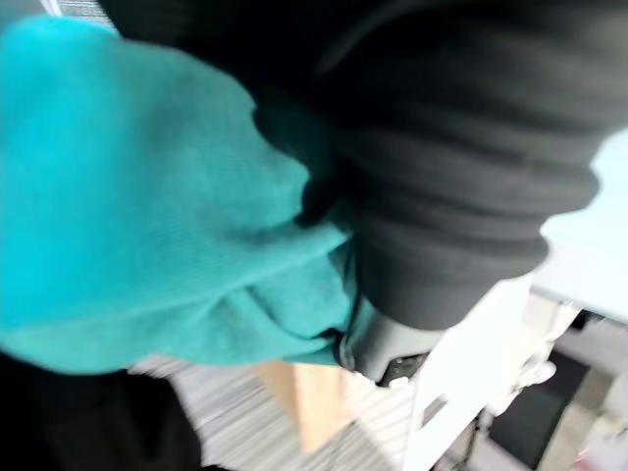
Q1. In this picture, how far from the camera is point <485, 79>?
[A] 9.7 centimetres
[B] 6.5 centimetres
A1. B

Q2. So is point <10, 54> further from the camera than 4 centimetres, would you say?
[A] No
[B] Yes
A2. B

Q3. is point <476, 89> more distant from the lens than point <339, 355>
[A] Yes
[B] No
A3. B

Q4. please estimate depth for point <468, 169>
[A] 7.2 centimetres
[B] 3.9 centimetres
A4. A

Q5. How far is point <453, 225> from me, looking through this camera?
[A] 11.6 centimetres
[B] 8.2 centimetres
A5. B

